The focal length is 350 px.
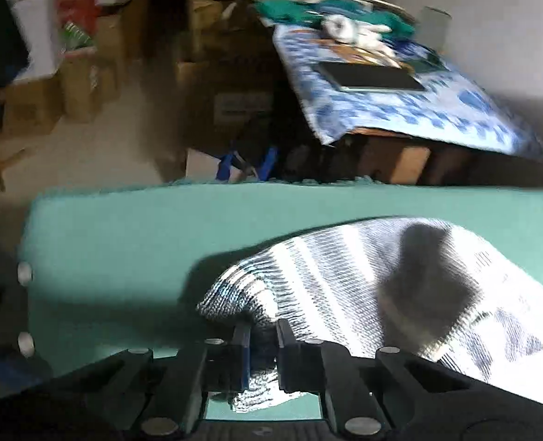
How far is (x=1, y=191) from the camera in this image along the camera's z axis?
1.227 meters

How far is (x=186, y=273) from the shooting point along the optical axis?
204 mm

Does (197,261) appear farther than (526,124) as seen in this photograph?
No

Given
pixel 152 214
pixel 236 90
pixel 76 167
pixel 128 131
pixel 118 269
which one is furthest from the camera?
pixel 128 131

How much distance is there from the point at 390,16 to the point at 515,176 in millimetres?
433

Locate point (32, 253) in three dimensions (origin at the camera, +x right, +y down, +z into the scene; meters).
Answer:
(-0.164, 0.020, 0.195)

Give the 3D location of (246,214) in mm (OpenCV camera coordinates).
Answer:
(-18, -4, 244)

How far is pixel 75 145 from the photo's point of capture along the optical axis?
145.4cm

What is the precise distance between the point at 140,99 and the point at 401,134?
1.712 meters

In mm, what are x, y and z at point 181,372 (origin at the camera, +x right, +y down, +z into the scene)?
(-22, 37, 77)

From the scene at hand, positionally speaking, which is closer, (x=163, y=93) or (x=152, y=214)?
(x=152, y=214)

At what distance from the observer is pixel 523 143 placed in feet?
1.490

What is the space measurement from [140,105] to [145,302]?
179.5cm

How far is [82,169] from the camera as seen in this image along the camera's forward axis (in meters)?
1.344

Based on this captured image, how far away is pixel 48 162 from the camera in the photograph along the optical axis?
4.480 ft

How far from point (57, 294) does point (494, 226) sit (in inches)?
13.90

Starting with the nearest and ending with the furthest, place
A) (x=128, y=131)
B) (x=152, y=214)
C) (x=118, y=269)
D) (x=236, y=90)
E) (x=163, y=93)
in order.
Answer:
(x=118, y=269) < (x=152, y=214) < (x=236, y=90) < (x=128, y=131) < (x=163, y=93)

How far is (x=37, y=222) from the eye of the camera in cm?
21.3

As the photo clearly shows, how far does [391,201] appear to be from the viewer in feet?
0.902

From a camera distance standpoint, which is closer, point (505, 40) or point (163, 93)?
point (505, 40)

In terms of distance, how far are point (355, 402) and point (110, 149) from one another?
1.615 metres

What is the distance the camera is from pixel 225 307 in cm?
15.7

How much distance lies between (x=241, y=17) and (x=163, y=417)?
3.496 ft
